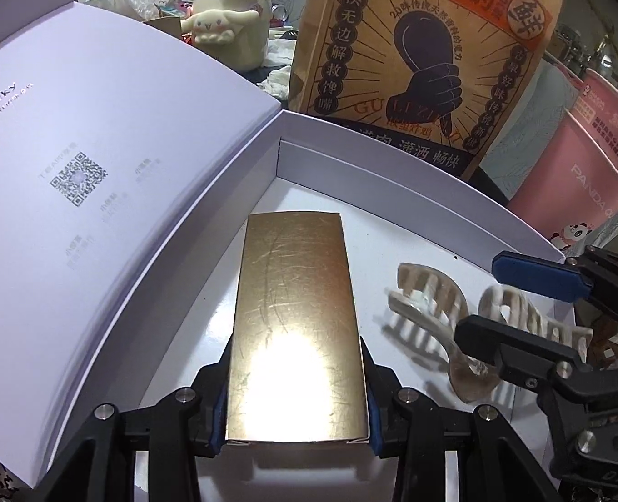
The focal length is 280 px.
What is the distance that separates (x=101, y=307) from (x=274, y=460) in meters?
0.10

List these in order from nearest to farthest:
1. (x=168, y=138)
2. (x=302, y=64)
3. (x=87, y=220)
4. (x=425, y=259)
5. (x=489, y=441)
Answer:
(x=489, y=441) → (x=87, y=220) → (x=168, y=138) → (x=302, y=64) → (x=425, y=259)

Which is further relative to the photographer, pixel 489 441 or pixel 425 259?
pixel 425 259

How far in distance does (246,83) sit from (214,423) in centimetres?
16.6

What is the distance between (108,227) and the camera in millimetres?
81

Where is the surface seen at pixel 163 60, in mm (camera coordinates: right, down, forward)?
(-79, -109, 113)

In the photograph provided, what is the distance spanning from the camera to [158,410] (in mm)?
62

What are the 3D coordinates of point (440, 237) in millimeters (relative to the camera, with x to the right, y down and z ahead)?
(92, -11, 181)

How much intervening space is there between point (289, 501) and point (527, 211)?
246mm

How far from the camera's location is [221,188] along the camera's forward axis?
121 mm

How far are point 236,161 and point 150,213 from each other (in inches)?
1.91

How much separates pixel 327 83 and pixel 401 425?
168 millimetres

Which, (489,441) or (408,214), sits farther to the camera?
(408,214)

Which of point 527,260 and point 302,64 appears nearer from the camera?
point 527,260

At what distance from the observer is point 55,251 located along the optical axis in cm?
6.7

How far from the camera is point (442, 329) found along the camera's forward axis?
0.12m

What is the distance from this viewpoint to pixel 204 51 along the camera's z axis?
23.8 cm

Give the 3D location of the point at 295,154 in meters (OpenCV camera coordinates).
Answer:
(-0.008, -0.062, 0.173)

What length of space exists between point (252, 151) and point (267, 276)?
0.07 m

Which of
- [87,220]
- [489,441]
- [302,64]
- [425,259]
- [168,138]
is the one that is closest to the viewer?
[489,441]

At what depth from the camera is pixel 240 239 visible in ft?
0.53

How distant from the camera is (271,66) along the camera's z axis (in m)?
0.31

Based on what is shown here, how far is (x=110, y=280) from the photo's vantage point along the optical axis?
76 millimetres
